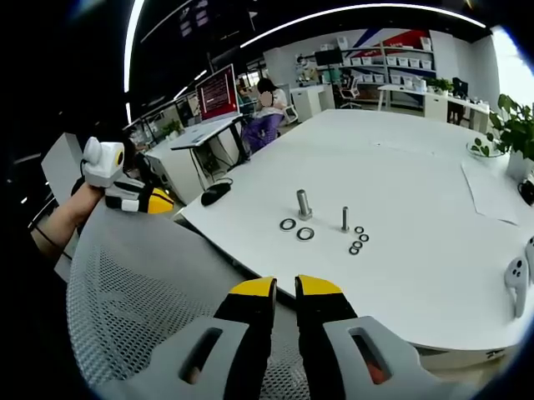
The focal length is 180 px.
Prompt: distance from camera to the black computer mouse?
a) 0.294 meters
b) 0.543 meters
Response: b) 0.543 meters

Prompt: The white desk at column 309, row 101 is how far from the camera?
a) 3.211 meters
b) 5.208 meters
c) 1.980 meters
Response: a) 3.211 meters

